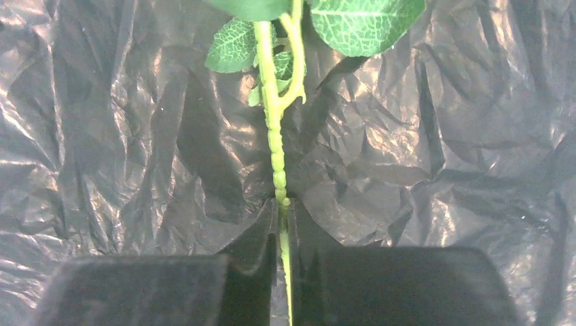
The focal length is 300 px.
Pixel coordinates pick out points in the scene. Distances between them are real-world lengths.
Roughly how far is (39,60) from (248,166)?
99 mm

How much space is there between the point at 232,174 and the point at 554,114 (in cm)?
14.8

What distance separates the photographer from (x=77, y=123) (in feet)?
0.439

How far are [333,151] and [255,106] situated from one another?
0.134 ft

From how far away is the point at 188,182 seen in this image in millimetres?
145

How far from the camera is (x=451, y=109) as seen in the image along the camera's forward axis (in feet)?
0.418

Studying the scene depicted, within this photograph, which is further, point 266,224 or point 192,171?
point 192,171

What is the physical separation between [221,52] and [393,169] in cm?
9.2

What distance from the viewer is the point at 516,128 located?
0.131 metres

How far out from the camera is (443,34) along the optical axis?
115 mm

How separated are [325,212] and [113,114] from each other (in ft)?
0.360

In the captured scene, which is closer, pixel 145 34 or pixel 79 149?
pixel 145 34

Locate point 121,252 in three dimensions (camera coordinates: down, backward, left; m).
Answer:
(0.048, -0.163, 0.093)

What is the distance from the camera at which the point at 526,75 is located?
0.400 ft

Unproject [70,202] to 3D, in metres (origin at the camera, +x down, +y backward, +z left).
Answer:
(0.019, -0.152, 0.114)

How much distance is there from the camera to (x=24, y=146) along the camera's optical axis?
14.1 cm

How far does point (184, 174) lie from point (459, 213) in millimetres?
139

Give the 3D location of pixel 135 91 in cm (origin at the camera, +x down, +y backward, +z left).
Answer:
(-3.2, -12.7, 6.6)

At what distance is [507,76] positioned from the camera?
0.400ft

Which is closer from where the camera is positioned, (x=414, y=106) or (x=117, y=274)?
(x=117, y=274)

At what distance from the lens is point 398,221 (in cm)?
15.0

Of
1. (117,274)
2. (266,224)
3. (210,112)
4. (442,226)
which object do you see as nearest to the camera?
(117,274)

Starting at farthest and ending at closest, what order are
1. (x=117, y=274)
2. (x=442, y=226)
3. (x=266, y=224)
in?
(x=442, y=226) > (x=266, y=224) > (x=117, y=274)
